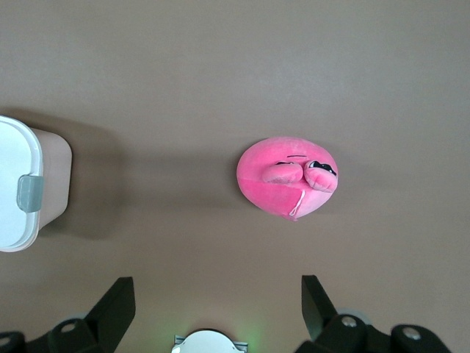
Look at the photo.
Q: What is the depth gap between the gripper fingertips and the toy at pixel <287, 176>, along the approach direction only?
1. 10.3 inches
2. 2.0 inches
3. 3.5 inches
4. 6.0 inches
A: 1.
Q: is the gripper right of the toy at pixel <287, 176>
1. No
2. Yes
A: 1.
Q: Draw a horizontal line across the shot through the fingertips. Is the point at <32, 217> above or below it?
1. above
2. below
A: 1.
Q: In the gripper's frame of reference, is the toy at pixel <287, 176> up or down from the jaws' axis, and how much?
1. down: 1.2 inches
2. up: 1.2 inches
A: 2.
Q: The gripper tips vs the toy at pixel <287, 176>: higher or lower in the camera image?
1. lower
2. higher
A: 1.
